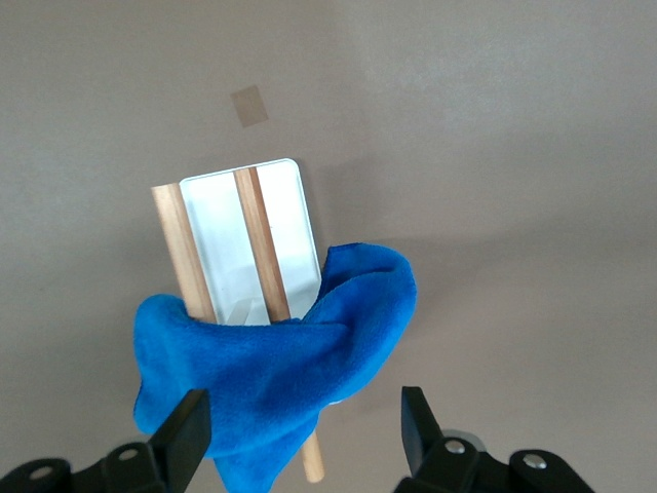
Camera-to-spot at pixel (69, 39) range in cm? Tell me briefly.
31.7 cm or so.

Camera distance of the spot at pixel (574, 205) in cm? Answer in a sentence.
It's roughly 37.2 cm from the lens.

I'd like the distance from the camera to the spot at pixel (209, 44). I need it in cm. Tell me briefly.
Approximately 32.4 cm.

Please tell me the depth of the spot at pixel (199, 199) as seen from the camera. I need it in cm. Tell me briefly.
Roughly 34.8 cm from the viewpoint.

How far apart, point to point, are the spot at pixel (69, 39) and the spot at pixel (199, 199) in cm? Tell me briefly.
Roughly 16.0 cm in a straight line.

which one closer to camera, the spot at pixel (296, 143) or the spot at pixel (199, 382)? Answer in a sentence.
The spot at pixel (199, 382) is closer.

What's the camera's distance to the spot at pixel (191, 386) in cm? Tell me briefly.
Looks like 23.3 cm.

